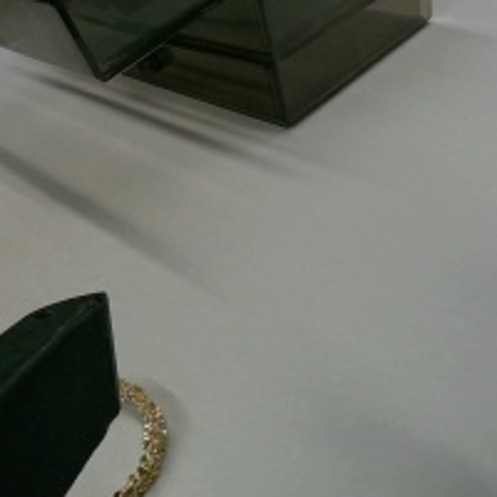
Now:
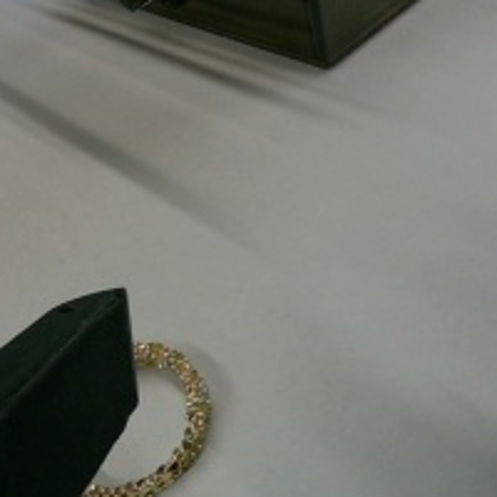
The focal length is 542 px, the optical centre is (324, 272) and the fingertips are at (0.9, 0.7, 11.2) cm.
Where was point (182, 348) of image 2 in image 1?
[142, 383]
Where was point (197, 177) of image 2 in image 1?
[167, 228]
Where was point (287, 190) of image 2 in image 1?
[248, 238]
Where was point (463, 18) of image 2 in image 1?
[413, 82]
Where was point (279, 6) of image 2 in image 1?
[245, 72]
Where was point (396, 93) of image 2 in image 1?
[351, 149]
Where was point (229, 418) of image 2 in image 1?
[185, 447]
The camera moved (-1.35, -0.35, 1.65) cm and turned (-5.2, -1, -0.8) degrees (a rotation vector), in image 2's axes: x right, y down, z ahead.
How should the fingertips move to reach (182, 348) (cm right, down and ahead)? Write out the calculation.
In image 1: (142, 383)
Lens distortion: small
Without the rotation = (142, 383) rotated by (5.2, 1, 0.8) degrees = (154, 330)
Parallax in x = 154 - 182 = -28 px
Pixels from centre = 154 - 324 = -170 px
Depth = (focal length * move right - pixels from centre * move ahead) / parallax = (542 * (-1.35) - (-170) * 1.65) / (-28) = (-731.7 - (-280.5)) / (-28) = -451.2 / (-28) = 16.1 cm
Right of the camera = (x - centre x) * depth / focal length = (182 - 324) * 16.1 / 542 = -4.2 cm
Down from the camera = (y - centre y) * depth / focal length = (348 - 272) * 16.1 / 542 = 2.3 cm
Offset = (right, down, depth) - fingertips = (-4.2, 2.3, 16.1) - (0.9, 0.7, 11.2) = (-5.1, 1.6, 4.9) cm
Would closing now pinch that exact spot? no
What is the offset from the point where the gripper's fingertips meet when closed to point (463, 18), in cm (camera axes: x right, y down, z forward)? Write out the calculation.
In image 1: (413, 82)
Lens distortion: small
Without the rotation = (413, 82) rotated by (5.2, 1, 0.8) degrees = (429, 25)
Parallax in x = 429 - 463 = -34 px
Pixels from centre = 429 - 324 = 105 px
Depth = (focal length * move right - pixels from centre * move ahead) / parallax = (542 * (-1.35) - 105 * 1.65) / (-34) = (-731.7 - 173.25) / (-34) = -904.95 / (-34) = 26.6 cm
Right of the camera ≈ 6.9 cm
Down from the camera ≈ -12.6 cm
Offset = (right, down, depth) - fingertips = (6.9, -12.6, 26.6) - (0.9, 0.7, 11.2) = (6.0, -13.3, 15.4) cm
Would closing now pinch that exact spot? no
